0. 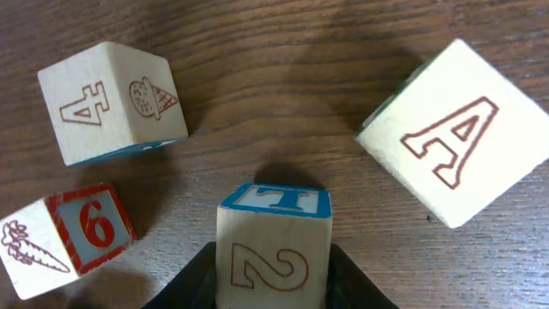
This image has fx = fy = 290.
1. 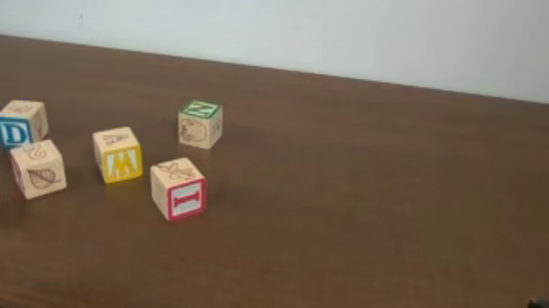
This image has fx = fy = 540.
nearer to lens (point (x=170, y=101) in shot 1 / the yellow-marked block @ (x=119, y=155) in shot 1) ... the yellow-marked block @ (x=119, y=155) in shot 1
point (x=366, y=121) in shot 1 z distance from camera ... 0.54 m
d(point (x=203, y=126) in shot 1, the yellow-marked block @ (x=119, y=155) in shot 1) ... 0.08 m
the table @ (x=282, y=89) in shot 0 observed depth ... 0.10 m
